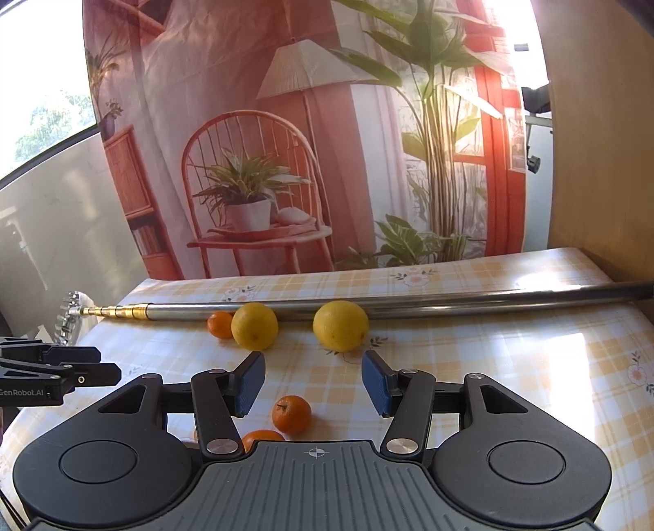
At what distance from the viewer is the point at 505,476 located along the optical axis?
40 millimetres

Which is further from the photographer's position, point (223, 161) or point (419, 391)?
point (223, 161)

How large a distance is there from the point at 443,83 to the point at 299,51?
0.320m

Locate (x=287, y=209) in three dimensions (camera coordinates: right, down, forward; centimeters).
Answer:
(-6.8, -19.6, 77.1)

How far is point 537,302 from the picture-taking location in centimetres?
29.1

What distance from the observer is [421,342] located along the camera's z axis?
313mm

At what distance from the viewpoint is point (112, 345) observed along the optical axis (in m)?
0.423

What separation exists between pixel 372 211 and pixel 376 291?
356 mm

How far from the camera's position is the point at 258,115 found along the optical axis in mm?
646

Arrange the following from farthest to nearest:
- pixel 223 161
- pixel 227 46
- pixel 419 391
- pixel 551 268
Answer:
1. pixel 223 161
2. pixel 227 46
3. pixel 551 268
4. pixel 419 391

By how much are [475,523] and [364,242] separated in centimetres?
75.8

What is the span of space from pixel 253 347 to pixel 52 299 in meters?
1.321

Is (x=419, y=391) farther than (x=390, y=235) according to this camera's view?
No

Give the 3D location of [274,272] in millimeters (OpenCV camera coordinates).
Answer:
(-115, -39, 881)

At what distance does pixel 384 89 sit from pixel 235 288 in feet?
1.678

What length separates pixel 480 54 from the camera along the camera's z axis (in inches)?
16.98

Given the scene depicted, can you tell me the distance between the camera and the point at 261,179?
0.742 m

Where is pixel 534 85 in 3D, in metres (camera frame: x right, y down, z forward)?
(0.563, -0.512, 0.495)

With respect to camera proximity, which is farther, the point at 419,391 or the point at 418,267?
the point at 418,267

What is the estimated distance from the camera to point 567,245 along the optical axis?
16.88 inches

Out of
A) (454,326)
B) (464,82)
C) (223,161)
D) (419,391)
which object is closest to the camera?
(419,391)

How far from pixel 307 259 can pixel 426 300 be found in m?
0.525

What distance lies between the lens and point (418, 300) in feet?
1.101
